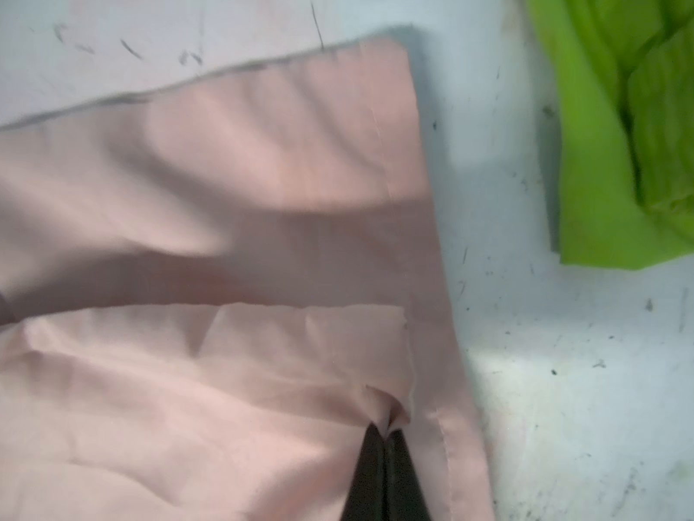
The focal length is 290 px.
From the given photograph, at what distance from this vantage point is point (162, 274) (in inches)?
5.05

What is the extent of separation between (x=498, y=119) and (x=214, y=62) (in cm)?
11.9

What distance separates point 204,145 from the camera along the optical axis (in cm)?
12.7

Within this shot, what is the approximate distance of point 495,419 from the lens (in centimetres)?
12.7

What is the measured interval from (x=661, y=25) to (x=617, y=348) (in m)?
0.115

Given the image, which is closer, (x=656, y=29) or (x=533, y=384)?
(x=656, y=29)

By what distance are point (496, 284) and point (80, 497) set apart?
0.663ft

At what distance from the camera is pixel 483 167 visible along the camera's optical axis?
0.120 meters

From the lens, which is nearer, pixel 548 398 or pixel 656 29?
pixel 656 29

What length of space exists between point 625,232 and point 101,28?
0.731 feet

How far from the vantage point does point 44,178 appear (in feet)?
0.443

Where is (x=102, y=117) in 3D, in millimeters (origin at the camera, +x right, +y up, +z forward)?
(-99, 54, 135)

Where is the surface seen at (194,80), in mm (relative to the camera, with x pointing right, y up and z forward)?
(-61, 69, 131)

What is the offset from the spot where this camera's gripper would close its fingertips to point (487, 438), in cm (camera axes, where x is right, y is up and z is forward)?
(5.6, -2.4, 3.5)

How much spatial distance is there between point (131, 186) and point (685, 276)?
0.773 feet

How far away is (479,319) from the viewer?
12.4cm

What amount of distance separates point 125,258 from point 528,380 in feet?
0.591

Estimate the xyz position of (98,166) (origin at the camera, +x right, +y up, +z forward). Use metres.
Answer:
(-0.098, 0.035, 0.132)

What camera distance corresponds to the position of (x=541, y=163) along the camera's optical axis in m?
0.116

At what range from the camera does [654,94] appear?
0.294 feet

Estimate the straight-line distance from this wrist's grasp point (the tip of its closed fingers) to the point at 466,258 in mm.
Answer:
76

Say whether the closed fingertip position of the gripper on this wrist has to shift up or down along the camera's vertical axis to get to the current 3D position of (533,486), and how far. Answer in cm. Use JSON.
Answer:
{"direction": "down", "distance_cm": 4.7}

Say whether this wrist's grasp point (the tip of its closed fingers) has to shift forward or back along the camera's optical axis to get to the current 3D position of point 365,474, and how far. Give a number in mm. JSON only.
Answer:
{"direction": "back", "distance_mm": 22}

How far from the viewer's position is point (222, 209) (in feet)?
0.412

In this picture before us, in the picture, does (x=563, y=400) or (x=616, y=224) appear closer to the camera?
(x=616, y=224)
